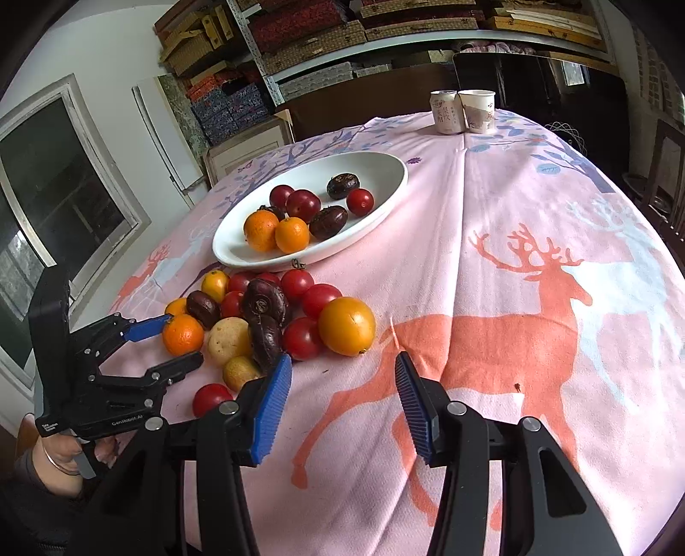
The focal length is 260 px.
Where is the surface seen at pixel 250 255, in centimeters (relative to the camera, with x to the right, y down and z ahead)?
(-11.1, -4.2, 29.7)

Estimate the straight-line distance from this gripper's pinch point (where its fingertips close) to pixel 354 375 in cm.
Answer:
3.8

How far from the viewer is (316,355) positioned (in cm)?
17.8

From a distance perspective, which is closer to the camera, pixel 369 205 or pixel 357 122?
pixel 369 205

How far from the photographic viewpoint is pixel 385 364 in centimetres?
16.0

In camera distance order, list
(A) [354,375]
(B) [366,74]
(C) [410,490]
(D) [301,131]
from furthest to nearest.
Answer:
(D) [301,131] > (B) [366,74] > (A) [354,375] > (C) [410,490]

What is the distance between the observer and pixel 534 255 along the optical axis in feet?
0.57

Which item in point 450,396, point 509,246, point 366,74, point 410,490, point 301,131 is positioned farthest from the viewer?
point 301,131

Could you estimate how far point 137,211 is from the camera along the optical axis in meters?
1.09

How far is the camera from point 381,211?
0.736 ft

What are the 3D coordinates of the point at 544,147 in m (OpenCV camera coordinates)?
(0.308, -0.222, 0.271)

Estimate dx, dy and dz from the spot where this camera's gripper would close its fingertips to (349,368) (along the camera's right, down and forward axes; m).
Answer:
(0.002, 0.014, 0.039)

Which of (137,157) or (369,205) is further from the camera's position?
(137,157)

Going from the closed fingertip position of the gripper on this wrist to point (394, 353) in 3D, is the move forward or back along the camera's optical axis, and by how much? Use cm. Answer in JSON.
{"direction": "forward", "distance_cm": 3.4}

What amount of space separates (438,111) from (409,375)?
0.51 metres

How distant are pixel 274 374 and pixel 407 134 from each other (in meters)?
0.55

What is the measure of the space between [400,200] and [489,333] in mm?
198

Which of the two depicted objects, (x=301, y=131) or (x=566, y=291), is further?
(x=301, y=131)

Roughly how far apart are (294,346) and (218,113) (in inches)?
69.69

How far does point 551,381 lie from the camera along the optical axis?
11.1 centimetres

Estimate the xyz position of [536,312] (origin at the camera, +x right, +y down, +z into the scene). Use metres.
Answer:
(0.129, 0.014, 0.144)

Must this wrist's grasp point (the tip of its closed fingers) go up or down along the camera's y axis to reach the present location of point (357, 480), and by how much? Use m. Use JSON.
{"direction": "down", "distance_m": 0.063}

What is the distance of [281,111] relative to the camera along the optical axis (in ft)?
3.65

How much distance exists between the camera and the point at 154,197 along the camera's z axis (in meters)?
1.15

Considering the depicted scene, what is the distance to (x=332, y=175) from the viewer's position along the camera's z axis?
1.249ft

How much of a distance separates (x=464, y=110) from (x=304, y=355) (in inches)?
20.33

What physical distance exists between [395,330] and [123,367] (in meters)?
0.34
